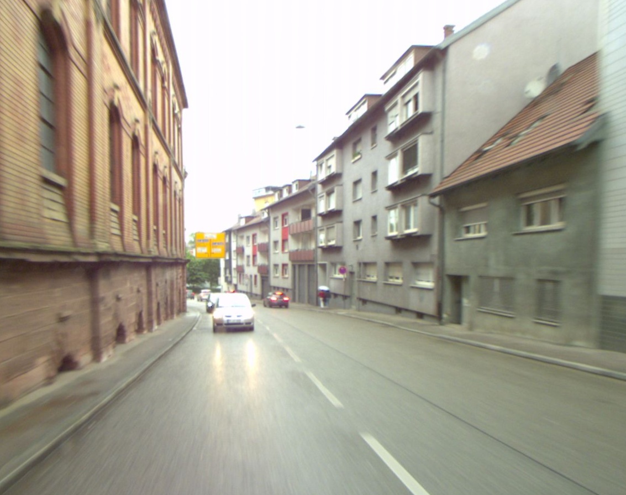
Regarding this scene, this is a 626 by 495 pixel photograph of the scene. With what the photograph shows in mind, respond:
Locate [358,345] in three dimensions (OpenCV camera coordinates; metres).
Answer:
(1.26, 3.05, 15.67)

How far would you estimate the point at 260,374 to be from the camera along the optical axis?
1037 cm

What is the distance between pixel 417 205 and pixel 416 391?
16382 millimetres

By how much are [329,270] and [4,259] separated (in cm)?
3727

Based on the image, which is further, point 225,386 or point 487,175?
point 487,175

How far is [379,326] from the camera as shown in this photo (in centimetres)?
2419

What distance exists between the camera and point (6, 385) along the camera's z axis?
19.7 ft

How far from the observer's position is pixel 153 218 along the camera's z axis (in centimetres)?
1894

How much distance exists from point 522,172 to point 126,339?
1301cm

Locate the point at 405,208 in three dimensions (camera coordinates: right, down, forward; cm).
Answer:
(429, -184, 2667)

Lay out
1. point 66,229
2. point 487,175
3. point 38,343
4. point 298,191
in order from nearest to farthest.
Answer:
point 38,343 < point 66,229 < point 487,175 < point 298,191

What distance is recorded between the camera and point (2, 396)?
232 inches

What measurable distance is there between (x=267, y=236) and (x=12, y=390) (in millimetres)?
60102

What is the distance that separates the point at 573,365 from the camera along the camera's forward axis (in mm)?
11940

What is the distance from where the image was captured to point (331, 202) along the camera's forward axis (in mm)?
41557

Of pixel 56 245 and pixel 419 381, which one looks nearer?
pixel 56 245

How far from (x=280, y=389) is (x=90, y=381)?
3.54m

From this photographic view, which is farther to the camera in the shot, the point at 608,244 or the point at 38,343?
the point at 608,244

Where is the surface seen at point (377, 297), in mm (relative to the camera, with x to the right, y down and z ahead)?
(3637, 3158, 31828)

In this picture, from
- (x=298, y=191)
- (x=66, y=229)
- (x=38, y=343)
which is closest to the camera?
(x=38, y=343)

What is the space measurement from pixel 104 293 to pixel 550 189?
12436 millimetres

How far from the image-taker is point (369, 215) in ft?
110

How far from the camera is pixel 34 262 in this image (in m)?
6.51
